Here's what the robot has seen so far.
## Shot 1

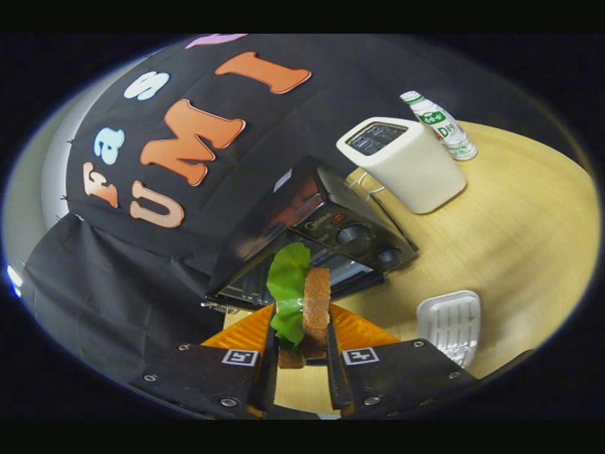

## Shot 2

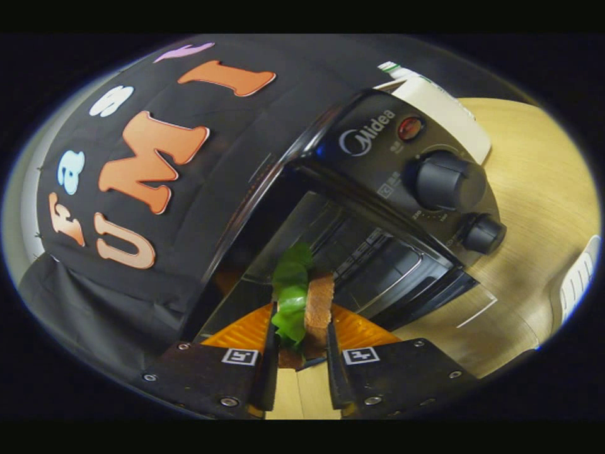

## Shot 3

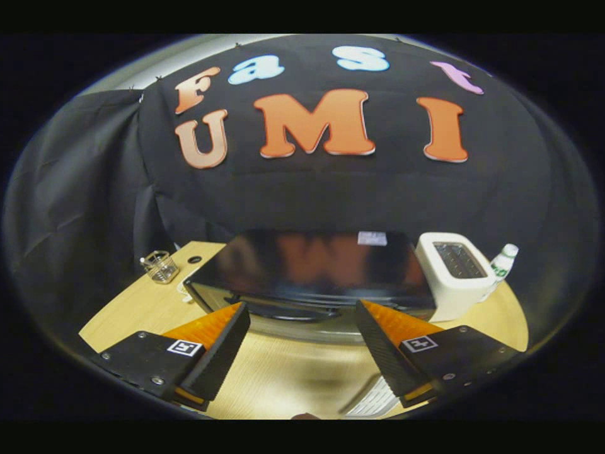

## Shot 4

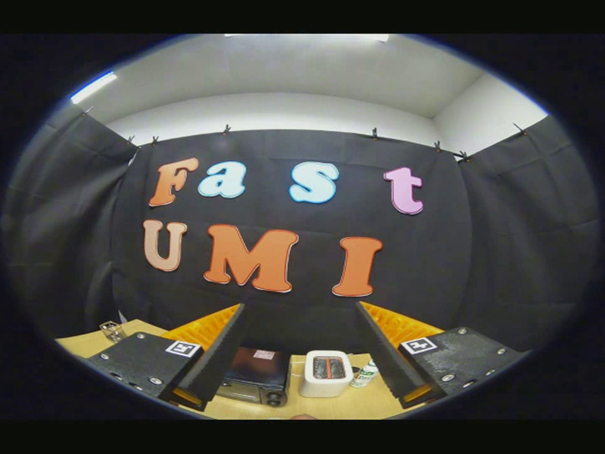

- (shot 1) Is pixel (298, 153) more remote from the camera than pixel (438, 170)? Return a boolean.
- True
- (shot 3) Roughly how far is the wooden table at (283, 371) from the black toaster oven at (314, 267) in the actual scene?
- 229 millimetres
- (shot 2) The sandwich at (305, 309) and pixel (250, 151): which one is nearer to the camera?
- The sandwich at (305, 309)
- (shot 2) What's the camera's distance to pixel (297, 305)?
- 108 millimetres
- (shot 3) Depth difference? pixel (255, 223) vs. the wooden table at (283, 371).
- 514 millimetres
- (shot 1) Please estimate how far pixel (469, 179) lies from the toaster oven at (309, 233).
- 274 millimetres
